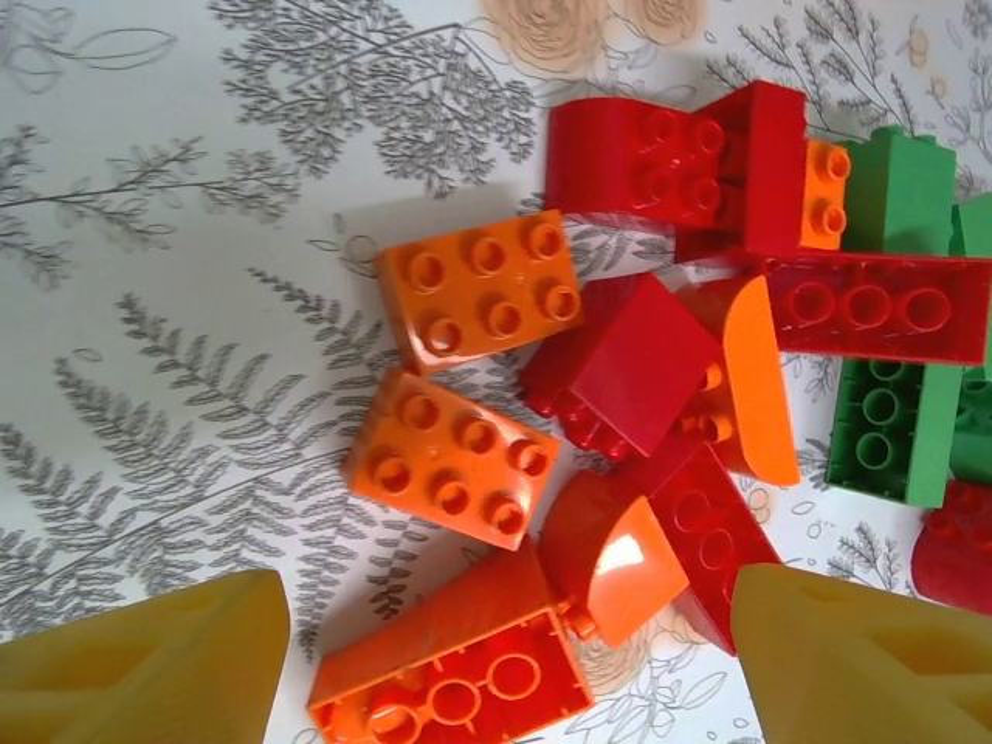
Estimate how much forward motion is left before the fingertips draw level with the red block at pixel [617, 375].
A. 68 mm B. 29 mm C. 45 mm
A.
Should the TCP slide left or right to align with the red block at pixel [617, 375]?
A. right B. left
A.
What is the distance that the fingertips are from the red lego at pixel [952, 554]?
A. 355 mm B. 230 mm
B.
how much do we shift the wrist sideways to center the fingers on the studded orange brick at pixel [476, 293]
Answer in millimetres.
8 mm left.
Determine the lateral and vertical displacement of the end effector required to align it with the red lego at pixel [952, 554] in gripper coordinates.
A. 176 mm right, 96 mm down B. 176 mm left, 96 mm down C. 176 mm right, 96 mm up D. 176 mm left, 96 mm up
A.
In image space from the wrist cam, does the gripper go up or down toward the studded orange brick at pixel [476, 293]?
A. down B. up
B.
